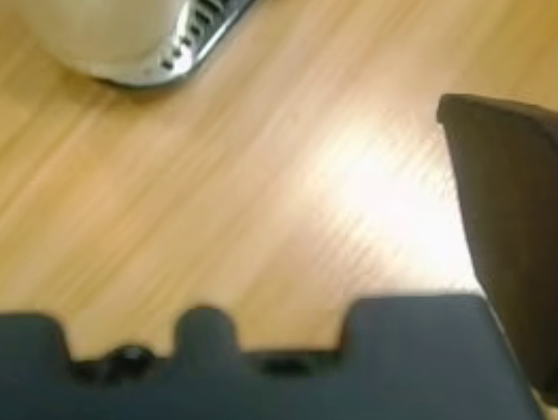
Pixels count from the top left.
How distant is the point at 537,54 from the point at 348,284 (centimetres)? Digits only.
13.3
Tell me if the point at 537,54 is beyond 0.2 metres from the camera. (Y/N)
Y
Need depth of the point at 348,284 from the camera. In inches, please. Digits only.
10.3
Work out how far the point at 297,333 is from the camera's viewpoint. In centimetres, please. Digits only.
25.5
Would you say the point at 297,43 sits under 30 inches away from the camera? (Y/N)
Y
